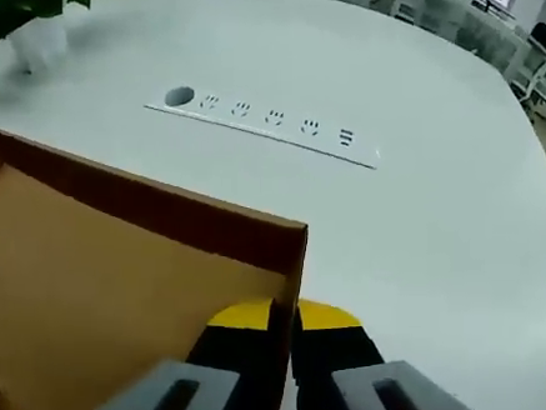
* **farther item, point (304, 43) vs point (334, 156):** point (304, 43)
* **closer: point (350, 164) or point (436, 344):** point (436, 344)
* **point (173, 144) depth:** 26.5cm
